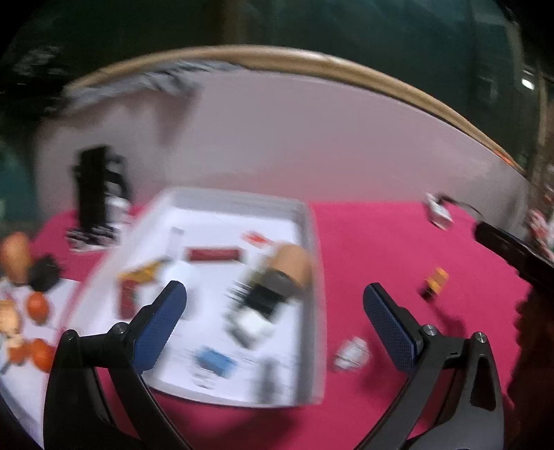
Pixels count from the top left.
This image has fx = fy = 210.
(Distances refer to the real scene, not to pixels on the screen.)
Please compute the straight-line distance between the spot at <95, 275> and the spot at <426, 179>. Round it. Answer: Looks like 71 centimetres.
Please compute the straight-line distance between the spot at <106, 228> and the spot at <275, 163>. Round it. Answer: Looks like 31 centimetres.
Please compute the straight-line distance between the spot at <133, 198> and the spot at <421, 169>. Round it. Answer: Looks like 67 centimetres.
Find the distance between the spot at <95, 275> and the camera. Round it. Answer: Roughly 18 centimetres.
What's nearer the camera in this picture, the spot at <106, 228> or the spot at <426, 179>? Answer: Looks like the spot at <106, 228>.
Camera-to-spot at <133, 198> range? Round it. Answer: I'd say 35 centimetres.
